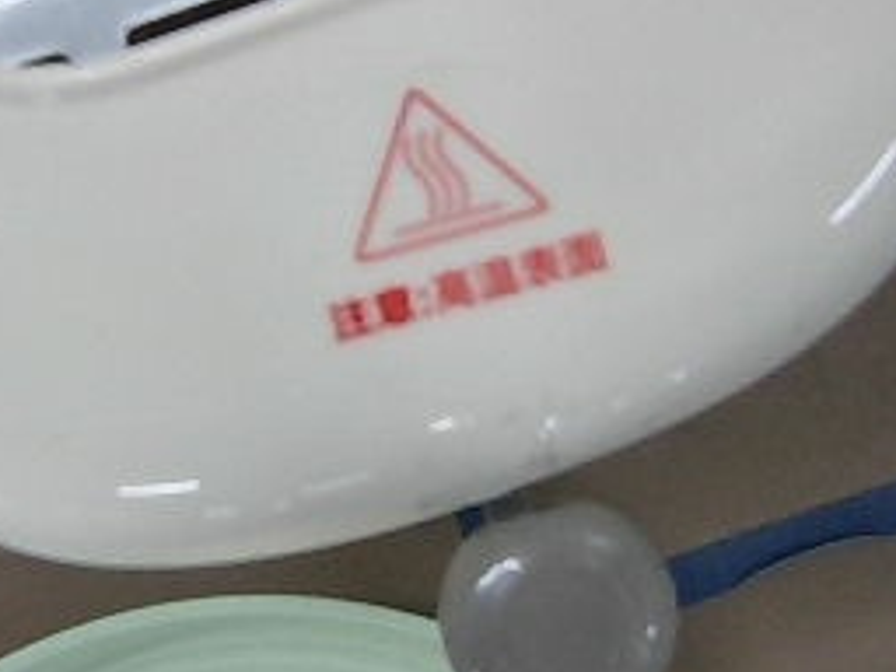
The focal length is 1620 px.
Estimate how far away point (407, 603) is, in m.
0.306
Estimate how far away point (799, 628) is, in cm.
30.6
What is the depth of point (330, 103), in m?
0.145
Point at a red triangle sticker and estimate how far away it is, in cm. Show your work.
Position in the image: (442, 187)
Endpoints: (415, 94), (455, 235)
Size in the image = √((455 − 415)² + (235 − 94)²) = 147 px
Real size ≈ 1.3 cm
Distance = focal length × real size ÷ size in the image = 1620 × 1.3 ÷ 147 = 14.3 cm
